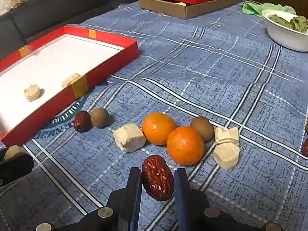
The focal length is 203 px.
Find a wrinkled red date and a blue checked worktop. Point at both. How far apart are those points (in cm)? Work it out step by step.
Wrinkled red date: pixel (158, 182), depth ≈ 11.8 cm
Blue checked worktop: pixel (274, 95), depth ≈ 23.3 cm
Gap across the image ≈ 17.2 cm
Depth gap = 23.3 − 11.8 = 11.5 cm
Straight-line distance = √(gap across the image² + depth gap²) = √(17.2² + 11.5²) = 20.7 cm
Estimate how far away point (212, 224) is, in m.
0.073
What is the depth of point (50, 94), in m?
0.281
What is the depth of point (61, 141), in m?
0.222
